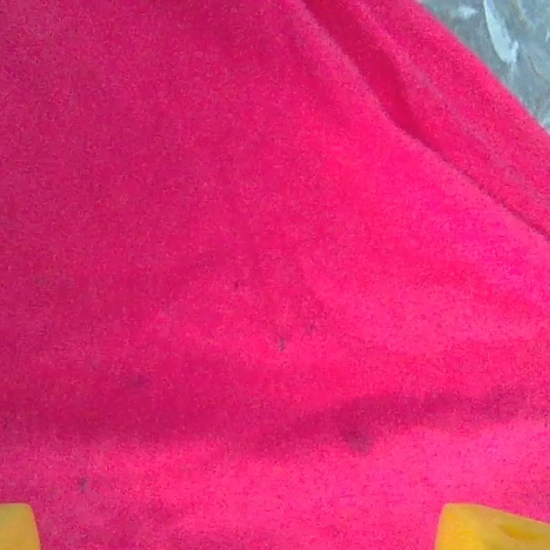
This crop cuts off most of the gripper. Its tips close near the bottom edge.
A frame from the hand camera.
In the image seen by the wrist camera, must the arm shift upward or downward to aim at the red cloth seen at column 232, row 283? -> up
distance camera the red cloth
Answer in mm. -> 170 mm
